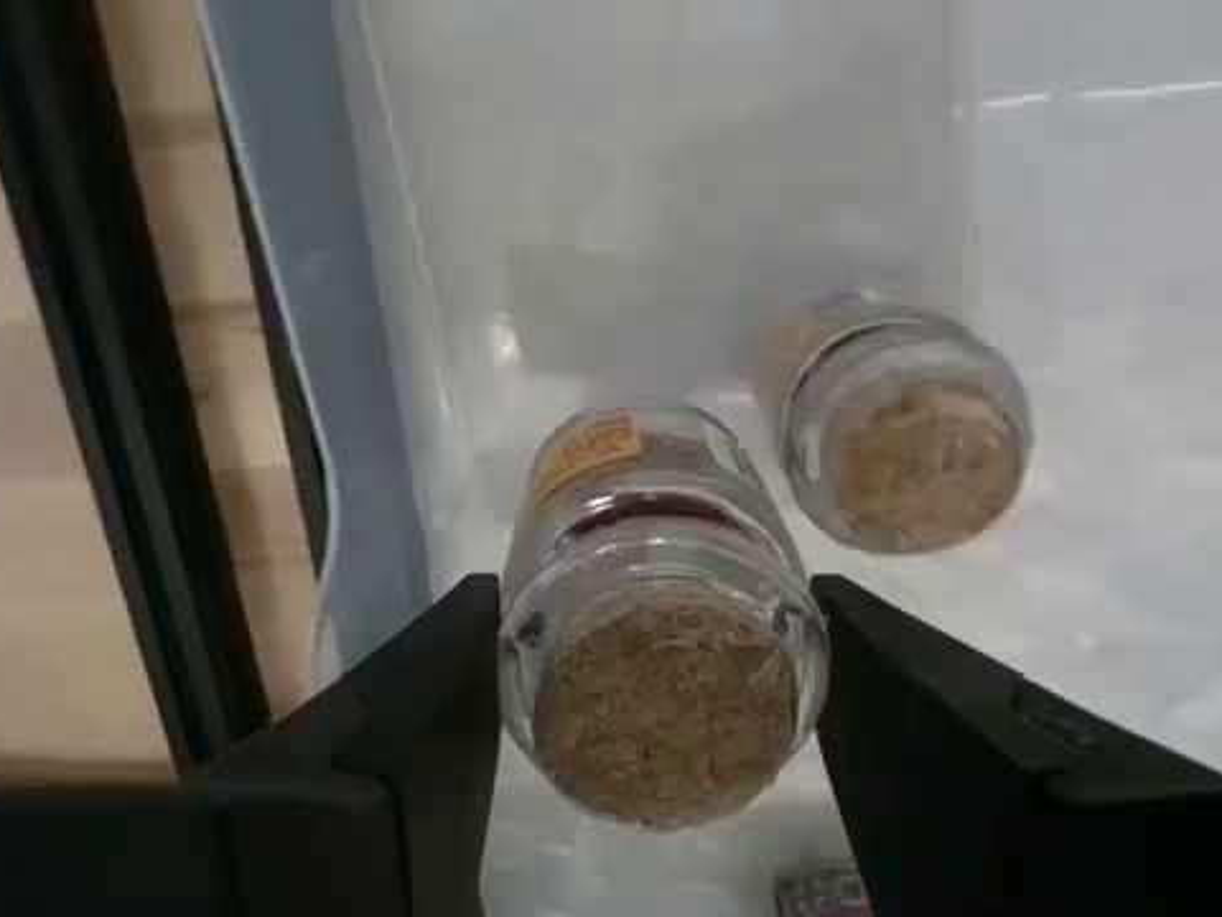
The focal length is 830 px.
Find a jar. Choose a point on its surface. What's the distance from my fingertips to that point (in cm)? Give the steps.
Where the fingertips would meet: at (658, 610), depth: about 11.0 cm
Jar: at (663, 625), depth: about 8.5 cm
Forward = object depth - fingertip depth = 8.5 - 11.0 = -2.5 cm
Right of the fingertips: about -0.2 cm
Down from the fingertips: about -0.3 cm
Total distance = sqrt(forward^2 + right^2 + down^2) = sqrt((-2.5)^2 + (-0.2)^2 + (-0.3)^2) = 2.5 cm
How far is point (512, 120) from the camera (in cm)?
18.1
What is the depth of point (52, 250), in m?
0.186
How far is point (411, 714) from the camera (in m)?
0.069
